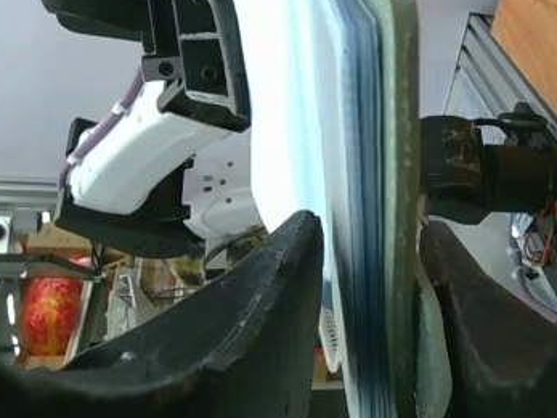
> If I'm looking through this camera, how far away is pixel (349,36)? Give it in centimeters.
11.1 cm.
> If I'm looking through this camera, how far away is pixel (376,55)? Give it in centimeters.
11.0 cm.
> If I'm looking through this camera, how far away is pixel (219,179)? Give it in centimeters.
62.3 cm.
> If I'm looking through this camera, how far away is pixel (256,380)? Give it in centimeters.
8.4 cm.
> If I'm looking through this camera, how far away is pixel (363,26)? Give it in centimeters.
11.0 cm.
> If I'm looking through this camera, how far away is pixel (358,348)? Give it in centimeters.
13.1 cm.
